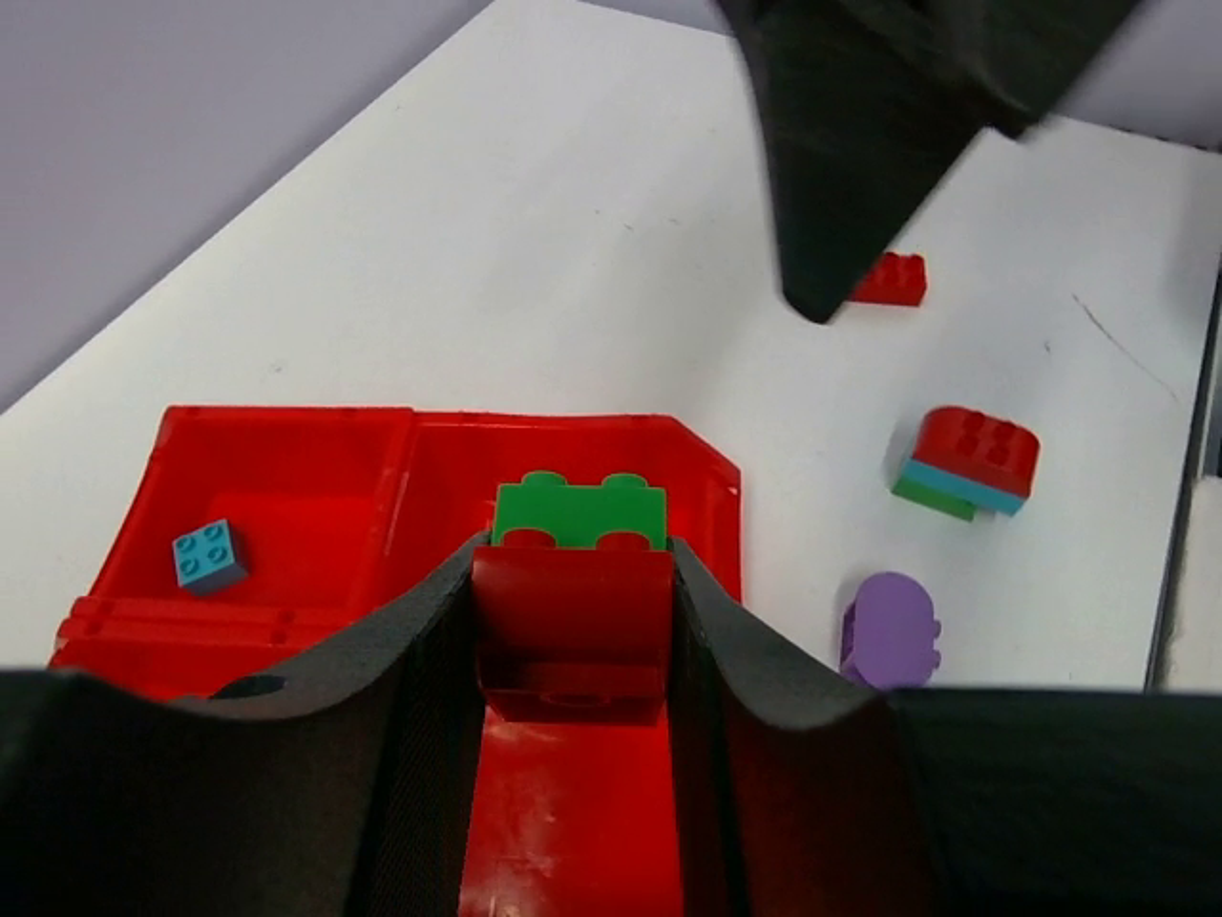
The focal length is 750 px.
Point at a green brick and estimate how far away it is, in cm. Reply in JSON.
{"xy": [579, 512], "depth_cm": 13.5}
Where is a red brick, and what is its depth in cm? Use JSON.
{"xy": [573, 621], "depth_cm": 11.6}
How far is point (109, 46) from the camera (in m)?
0.478
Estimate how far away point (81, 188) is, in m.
0.496
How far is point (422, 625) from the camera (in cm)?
9.7
